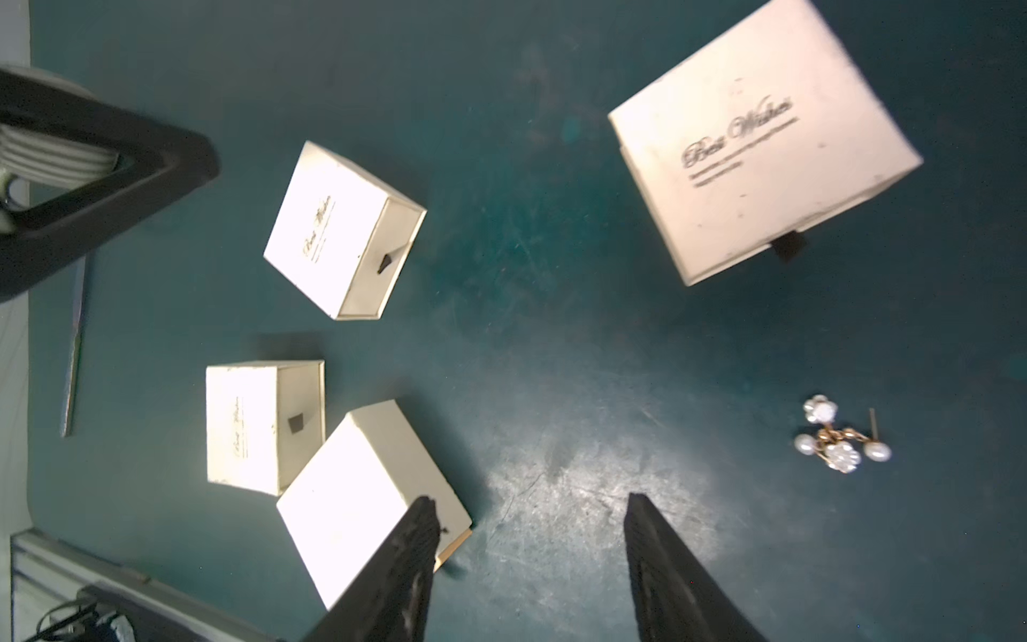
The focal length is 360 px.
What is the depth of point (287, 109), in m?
0.29
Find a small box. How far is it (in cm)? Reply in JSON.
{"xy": [372, 469], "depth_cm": 20.6}
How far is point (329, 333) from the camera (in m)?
0.27
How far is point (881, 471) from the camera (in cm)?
15.0
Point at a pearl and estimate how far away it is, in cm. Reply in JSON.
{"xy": [875, 449], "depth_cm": 14.8}
